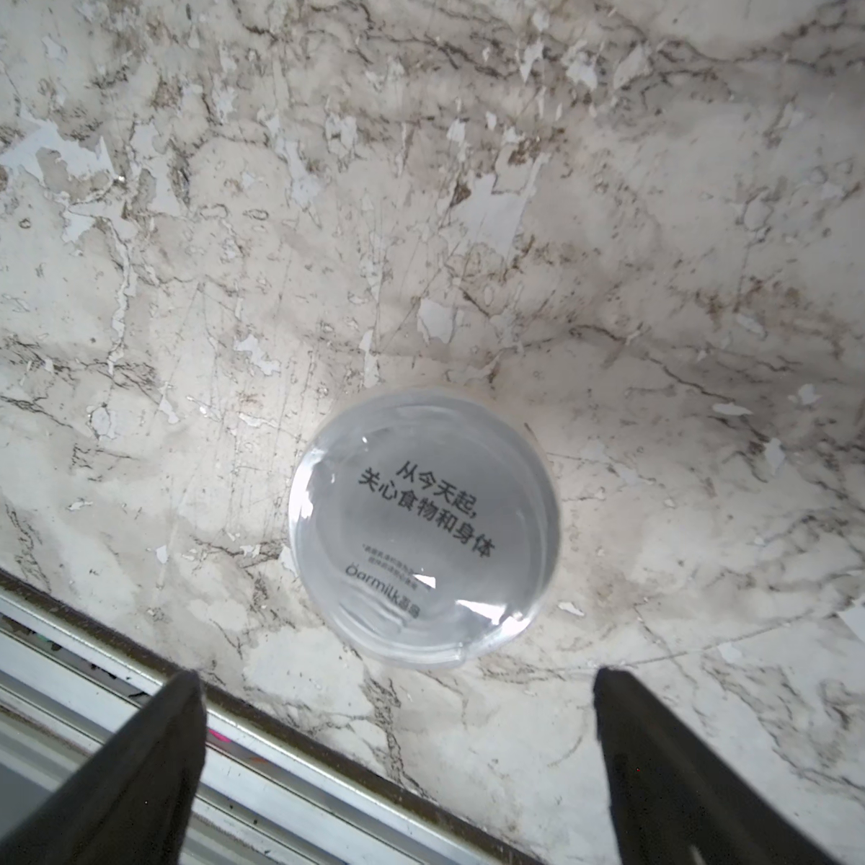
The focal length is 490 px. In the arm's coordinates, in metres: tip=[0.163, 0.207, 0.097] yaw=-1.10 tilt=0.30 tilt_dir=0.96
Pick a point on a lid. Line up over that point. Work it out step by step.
Lid: at (420, 497)
Where the gripper would land: (411, 601)
Gap right in the image ~ 0.002 m
Gap up in the image ~ 0.028 m
Image right, in the arm's axes = (cos(yaw), sin(yaw)) = (cos(-1.10), sin(-1.10)) = (0.454, -0.891)
Image up, in the arm's axes = (-sin(yaw), cos(yaw)) = (0.891, 0.454)
Move = gap right * image right + gap up * image up = 0.002 * (0.454, -0.891) + 0.028 * (0.891, 0.454) = (0.026, 0.011) m
Goal = tip + move = (0.163, 0.207) + (0.026, 0.011) = (0.189, 0.218) m
Length of the move = sqrt(0.026**2 + 0.011**2) = 0.028 m
Lined up to begin with (within 0.02 m)? 0.028 >= 0.02, so no
